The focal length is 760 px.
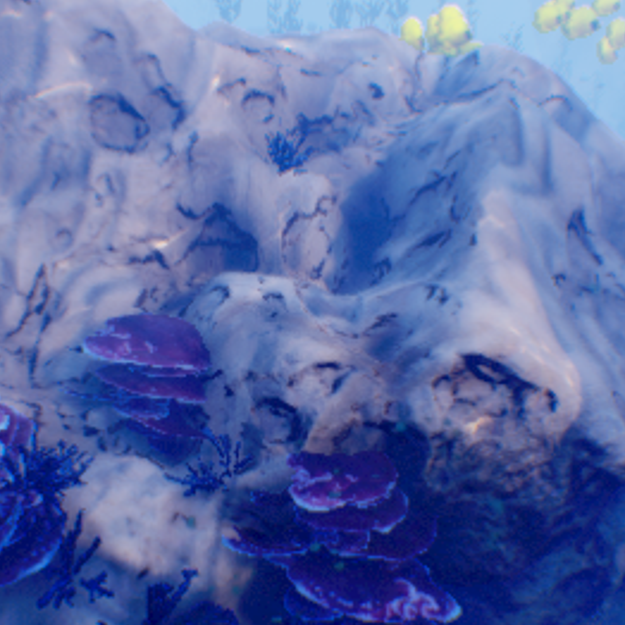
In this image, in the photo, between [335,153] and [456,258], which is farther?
[335,153]

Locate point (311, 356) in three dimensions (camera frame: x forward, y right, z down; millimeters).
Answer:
(5489, -25, 338)

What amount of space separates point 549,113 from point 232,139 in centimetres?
391

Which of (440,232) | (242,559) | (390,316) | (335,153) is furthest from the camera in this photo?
(335,153)

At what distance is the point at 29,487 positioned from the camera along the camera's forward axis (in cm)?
465

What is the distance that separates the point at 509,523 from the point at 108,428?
3.17m

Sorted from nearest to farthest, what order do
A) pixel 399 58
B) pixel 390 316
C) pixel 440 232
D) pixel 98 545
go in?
pixel 98 545
pixel 390 316
pixel 440 232
pixel 399 58

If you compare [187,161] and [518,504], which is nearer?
[518,504]

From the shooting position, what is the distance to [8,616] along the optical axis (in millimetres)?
4645

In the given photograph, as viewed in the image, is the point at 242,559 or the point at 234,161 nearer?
the point at 242,559

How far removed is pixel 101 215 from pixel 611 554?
17.3ft

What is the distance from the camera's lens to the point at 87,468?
17.7ft

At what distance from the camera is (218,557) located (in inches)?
198

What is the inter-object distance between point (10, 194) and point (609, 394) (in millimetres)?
5484

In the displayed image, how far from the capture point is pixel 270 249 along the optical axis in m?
7.33

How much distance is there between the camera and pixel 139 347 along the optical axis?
598 cm

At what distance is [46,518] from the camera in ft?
15.7

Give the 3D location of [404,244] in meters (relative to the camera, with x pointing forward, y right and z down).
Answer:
(7.44, 0.85, -0.62)

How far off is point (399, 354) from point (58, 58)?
4377 mm

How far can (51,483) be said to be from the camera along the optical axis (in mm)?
4493

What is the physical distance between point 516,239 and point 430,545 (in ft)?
8.35

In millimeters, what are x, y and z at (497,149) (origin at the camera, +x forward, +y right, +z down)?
(6986, 1613, -1417)

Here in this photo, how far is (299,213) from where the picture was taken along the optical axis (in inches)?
293
